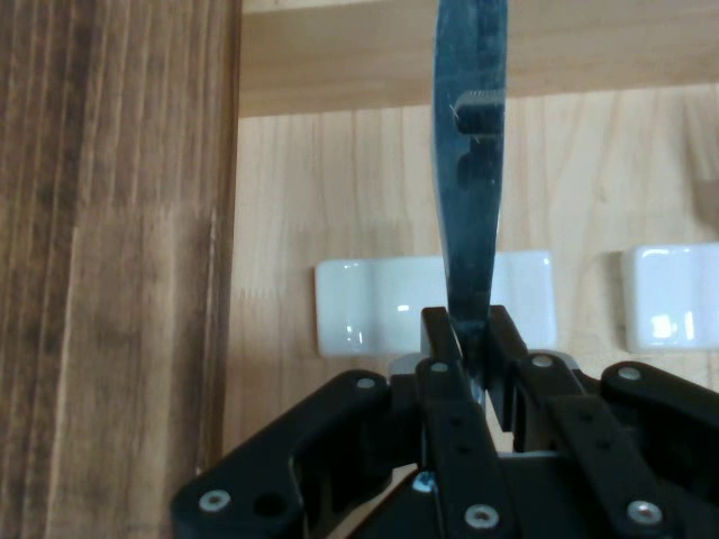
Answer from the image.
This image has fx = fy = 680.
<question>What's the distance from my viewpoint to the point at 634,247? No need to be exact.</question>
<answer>290 mm</answer>
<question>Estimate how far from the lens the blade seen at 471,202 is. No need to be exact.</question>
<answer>175 mm</answer>
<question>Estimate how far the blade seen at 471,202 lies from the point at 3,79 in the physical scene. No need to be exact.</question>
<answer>179 mm</answer>
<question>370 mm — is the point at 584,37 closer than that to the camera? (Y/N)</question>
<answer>Y</answer>
